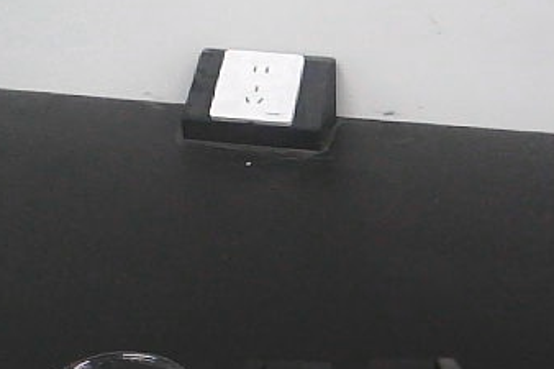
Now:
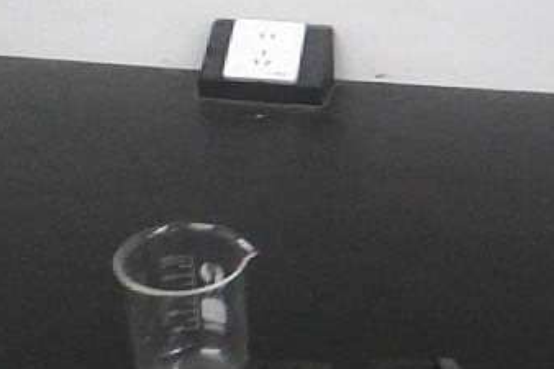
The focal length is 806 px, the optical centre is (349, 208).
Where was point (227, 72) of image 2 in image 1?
[214, 112]
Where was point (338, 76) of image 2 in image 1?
[340, 113]
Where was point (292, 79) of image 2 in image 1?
[288, 120]
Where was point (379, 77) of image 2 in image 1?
[387, 115]
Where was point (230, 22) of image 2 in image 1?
[219, 52]
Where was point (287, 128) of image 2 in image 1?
[279, 180]
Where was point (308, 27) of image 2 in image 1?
[307, 59]
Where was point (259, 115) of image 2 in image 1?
[249, 163]
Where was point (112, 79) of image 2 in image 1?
[86, 116]
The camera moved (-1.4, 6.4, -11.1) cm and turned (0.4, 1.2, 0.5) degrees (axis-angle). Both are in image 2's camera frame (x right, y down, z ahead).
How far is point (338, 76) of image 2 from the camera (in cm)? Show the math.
In image 1: (340, 113)
Lens distortion: small
With the camera's turn undone = (340, 113) rotated by (-0.4, -1.2, -0.5) degrees = (322, 119)
Disparity in y = 119 - 76 = 43 px
Pixels from centre = 119 - 208 = -89 px
Depth = (focal length * move down - pixels from centre * move ahead) / disparity = (806 * 6.4 - (-89) * (-11.1)) / 43 = (5158.4 - 987.9) / 43 = 4170.5 / 43 = 97.0 cm
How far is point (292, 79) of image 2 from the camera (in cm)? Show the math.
In image 1: (288, 120)
Lens distortion: small
With the camera's turn undone = (288, 120) rotated by (-0.4, -1.2, -0.5) degrees = (270, 126)
Disparity in y = 126 - 79 = 47 px
Pixels from centre = 126 - 208 = -82 px
Depth = (focal length * move down - pixels from centre * move ahead) / disparity = (806 * 6.4 - (-82) * (-11.1)) / 47 = (5158.4 - 910.2) / 47 = 4248.2 / 47 = 90.4 cm
